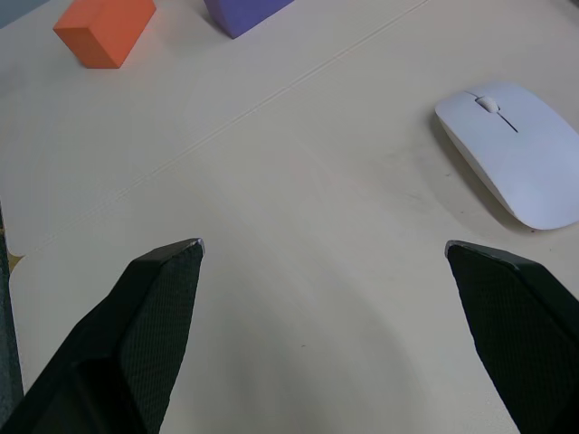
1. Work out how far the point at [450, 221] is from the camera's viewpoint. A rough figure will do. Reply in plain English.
In this image, the depth of the point at [450, 221] is roughly 21 cm.
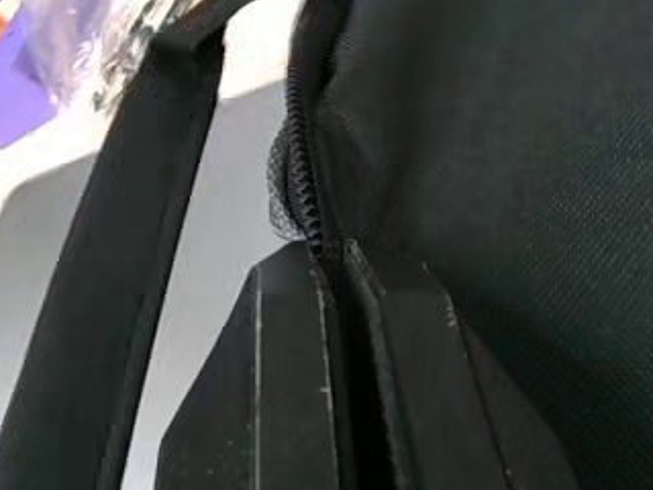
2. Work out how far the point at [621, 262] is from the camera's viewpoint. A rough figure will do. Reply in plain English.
In this image, the depth of the point at [621, 262] is roughly 10 cm.
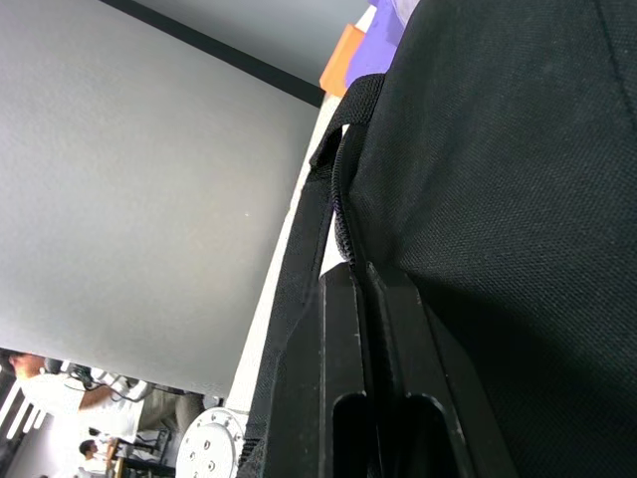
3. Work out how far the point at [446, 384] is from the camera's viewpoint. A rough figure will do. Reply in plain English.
In this image, the depth of the point at [446, 384] is roughly 6 cm.
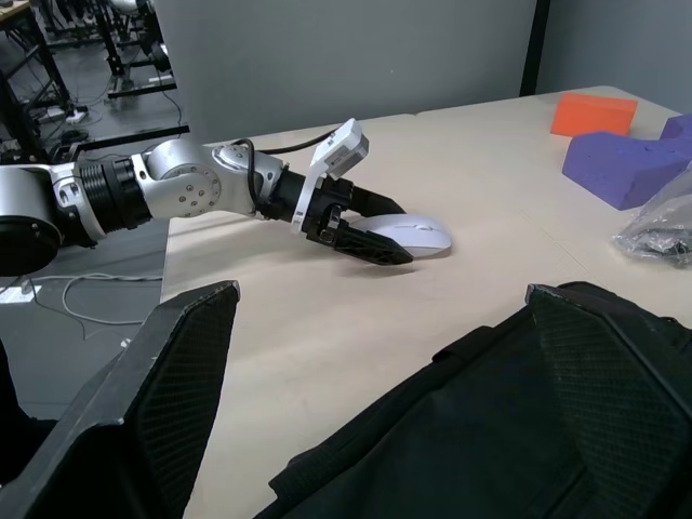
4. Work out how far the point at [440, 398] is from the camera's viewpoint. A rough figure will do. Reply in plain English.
In this image, the depth of the point at [440, 398] is roughly 24 cm.
